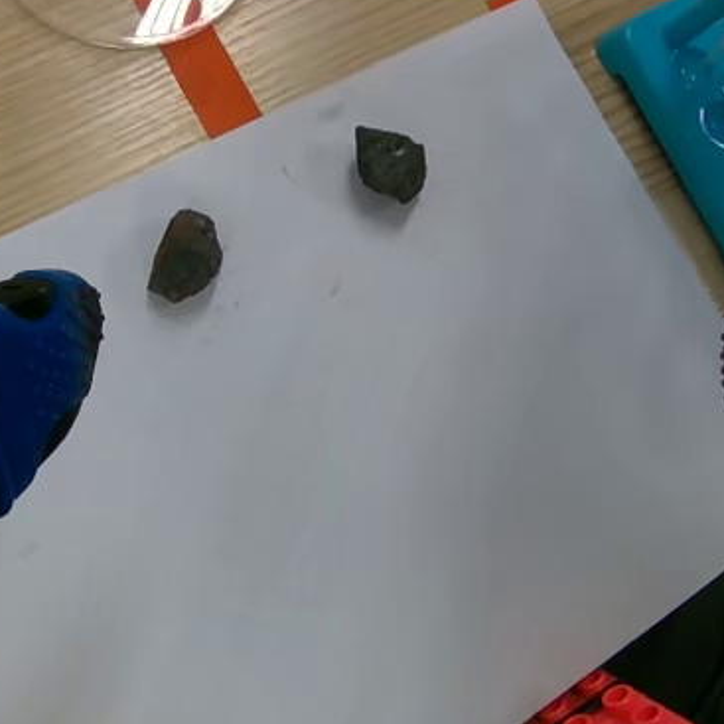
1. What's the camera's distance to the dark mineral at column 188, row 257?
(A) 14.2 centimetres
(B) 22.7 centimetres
B
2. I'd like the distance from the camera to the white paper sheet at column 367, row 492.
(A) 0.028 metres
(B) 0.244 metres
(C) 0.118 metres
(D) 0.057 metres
B
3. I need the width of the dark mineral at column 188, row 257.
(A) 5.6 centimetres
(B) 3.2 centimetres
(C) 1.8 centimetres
C
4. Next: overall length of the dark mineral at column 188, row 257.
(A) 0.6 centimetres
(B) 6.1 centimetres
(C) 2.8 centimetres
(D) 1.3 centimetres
C
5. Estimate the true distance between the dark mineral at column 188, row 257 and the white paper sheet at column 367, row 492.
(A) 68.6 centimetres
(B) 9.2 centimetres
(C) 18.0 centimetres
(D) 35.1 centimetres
B
